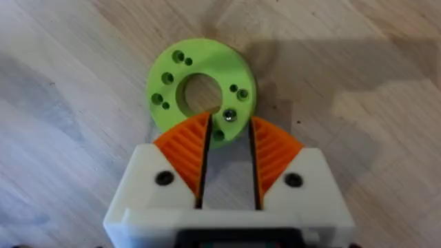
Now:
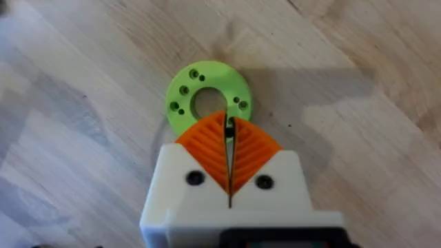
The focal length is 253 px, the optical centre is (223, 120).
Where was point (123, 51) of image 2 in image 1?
[92, 27]
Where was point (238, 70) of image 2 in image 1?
[234, 49]
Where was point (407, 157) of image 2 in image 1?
out of view
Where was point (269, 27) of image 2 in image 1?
out of view
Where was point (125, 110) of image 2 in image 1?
[99, 100]
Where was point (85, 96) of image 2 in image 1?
[53, 84]
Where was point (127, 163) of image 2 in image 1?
[105, 162]
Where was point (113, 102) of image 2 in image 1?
[84, 91]
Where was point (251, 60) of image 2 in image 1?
[249, 36]
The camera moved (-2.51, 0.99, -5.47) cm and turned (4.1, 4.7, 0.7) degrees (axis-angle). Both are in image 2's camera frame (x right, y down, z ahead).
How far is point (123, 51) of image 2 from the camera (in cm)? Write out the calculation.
Same point in image 1: (92, 27)
Lens distortion: small
With the camera's turn undone = (92, 27) rotated by (-4.1, -4.7, -0.7) degrees = (67, 45)
Parallax in x = 67 - 123 = -56 px
Pixels from centre = 67 - 223 = -156 px
Depth = (focal length × move right - pixels from centre × move ahead) / parallax = (253 × (-2.51) - (-156) × (-5.47)) / (-56) = (-635.03 - 853.32) / (-56) = -1488.35 / (-56) = 26.6 cm
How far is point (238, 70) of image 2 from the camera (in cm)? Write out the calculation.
Same point in image 1: (234, 49)
Lens distortion: small
With the camera's turn undone = (234, 49) rotated by (-4.1, -4.7, -0.7) degrees = (212, 68)
Parallax in x = 212 - 238 = -26 px
Pixels from centre = 212 - 223 = -11 px
Depth = (focal length × move right - pixels from centre × move ahead) / parallax = (253 × (-2.51) - (-11) × (-5.47)) / (-26) = (-635.03 - 60.17) / (-26) = -695.2 / (-26) = 26.7 cm
